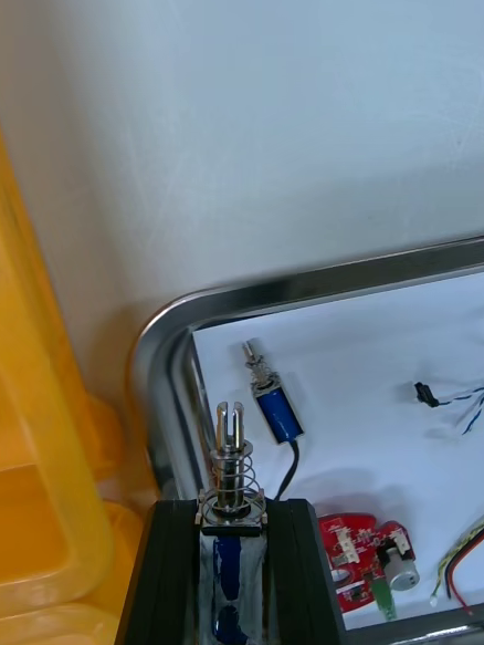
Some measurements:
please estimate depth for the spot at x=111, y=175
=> 0.179 meters, roughly.
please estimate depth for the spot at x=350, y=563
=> 0.241 meters, roughly.
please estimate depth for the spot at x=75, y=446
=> 0.140 meters, roughly.
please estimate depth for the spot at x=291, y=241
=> 0.194 meters, roughly.
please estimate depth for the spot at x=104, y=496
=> 0.223 meters, roughly.
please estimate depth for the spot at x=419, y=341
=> 0.212 meters, roughly.
